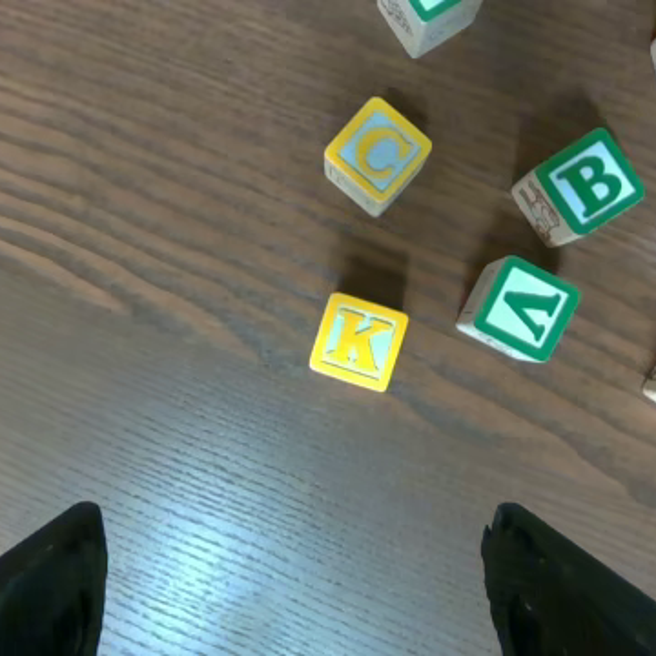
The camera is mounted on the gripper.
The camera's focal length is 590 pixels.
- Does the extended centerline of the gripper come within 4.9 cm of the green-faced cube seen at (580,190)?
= No
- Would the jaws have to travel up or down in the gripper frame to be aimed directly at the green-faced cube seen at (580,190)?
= up
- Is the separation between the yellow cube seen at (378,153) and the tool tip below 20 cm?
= Yes
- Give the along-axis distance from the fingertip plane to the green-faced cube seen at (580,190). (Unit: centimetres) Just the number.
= 14.3
